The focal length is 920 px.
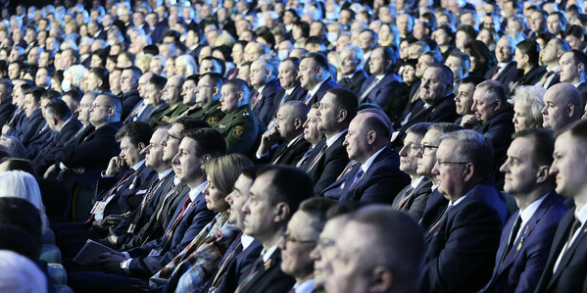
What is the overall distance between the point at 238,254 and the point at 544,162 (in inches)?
46.9

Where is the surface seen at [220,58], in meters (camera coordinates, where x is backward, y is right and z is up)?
(-9.03, -0.72, 0.87)

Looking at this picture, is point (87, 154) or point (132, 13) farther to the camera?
point (132, 13)

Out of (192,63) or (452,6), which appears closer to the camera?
(192,63)

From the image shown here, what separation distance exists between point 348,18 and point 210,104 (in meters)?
4.71

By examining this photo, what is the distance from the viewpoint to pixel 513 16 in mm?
10182

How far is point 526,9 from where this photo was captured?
10517 mm

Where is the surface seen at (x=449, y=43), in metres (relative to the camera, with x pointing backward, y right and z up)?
(-9.17, 1.56, 1.03)

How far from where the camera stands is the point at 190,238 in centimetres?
431

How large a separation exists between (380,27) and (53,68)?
439 centimetres

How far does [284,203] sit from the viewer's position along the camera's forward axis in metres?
3.15

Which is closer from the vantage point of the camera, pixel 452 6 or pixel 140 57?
pixel 140 57

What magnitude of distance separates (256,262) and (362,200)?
1.14 meters

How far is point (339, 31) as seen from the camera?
10501 mm

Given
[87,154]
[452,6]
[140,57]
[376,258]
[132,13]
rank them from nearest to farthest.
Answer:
[376,258]
[87,154]
[140,57]
[452,6]
[132,13]

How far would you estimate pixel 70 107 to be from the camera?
789 centimetres

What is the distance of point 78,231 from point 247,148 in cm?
147

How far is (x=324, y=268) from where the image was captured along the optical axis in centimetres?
215

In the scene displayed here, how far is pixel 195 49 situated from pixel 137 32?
5.90 feet

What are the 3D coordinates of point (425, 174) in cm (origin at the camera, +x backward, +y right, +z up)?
(-396, 57, -12)

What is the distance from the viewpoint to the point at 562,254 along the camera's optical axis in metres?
3.01

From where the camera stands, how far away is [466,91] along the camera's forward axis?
18.6ft

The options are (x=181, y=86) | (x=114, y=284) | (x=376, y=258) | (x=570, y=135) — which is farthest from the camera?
(x=181, y=86)
